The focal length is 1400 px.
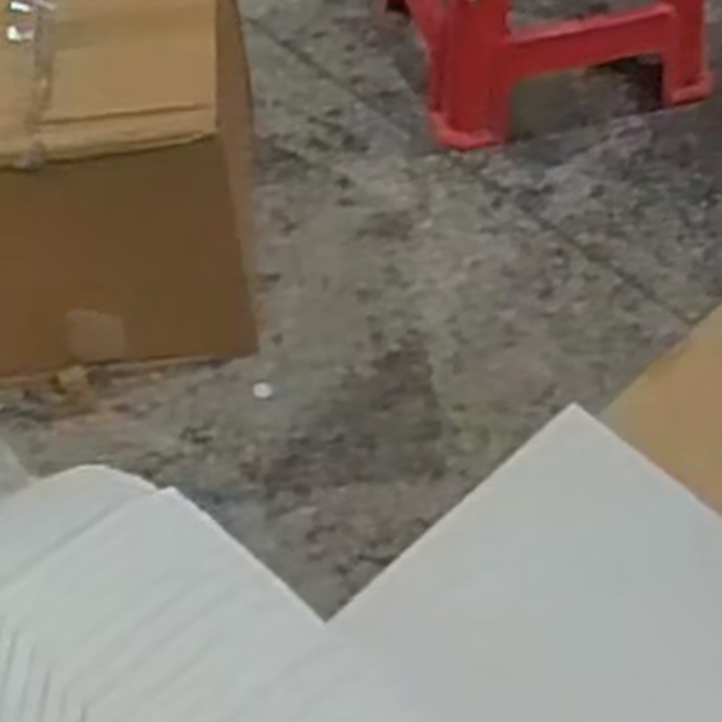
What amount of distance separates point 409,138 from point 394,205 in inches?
4.81

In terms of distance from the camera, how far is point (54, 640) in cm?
67.1

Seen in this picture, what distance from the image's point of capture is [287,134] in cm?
176.6

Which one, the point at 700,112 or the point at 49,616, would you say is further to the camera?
the point at 700,112

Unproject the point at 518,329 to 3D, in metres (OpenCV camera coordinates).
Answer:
(0.180, -0.036, 1.605)

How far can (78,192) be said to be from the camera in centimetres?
140.6

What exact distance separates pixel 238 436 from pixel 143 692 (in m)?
0.907

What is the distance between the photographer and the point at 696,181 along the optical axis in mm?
1741

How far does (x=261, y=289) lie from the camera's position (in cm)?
165.6

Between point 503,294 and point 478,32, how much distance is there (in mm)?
318

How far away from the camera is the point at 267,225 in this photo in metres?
1.723

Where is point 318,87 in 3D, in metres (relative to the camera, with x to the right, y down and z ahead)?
(-0.056, -0.365, 1.859)

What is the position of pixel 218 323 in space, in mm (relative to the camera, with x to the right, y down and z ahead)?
(-155, -41, 1528)

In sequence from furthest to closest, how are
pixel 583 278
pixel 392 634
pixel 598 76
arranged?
pixel 598 76, pixel 583 278, pixel 392 634

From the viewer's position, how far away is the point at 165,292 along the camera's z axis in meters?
1.503

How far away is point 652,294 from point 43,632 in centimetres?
109.6

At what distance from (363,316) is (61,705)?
1.013m

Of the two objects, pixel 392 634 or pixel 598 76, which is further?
pixel 598 76

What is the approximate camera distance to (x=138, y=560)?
0.691 m

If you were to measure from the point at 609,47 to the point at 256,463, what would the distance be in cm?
65.2

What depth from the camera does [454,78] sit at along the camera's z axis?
1.701m

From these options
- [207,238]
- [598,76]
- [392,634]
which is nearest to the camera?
[392,634]

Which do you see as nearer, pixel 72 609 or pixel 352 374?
pixel 72 609
